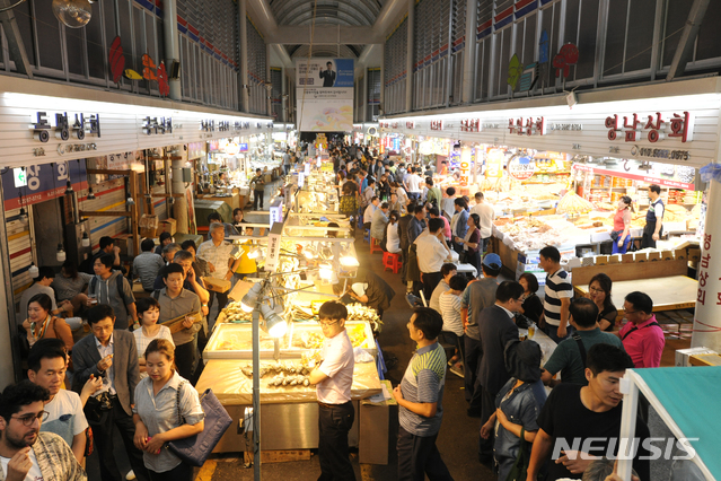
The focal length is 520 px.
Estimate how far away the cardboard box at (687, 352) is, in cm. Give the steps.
Edges: (674, 359), (718, 354)
Physical size ≈ 37.5 cm
Apparent size = sqrt((718 - 674)^2 + (359 - 354)^2) = 44 px
Distance = focal length * physical size / apparent size = 520 * 37.5 / 44 = 443.2 cm
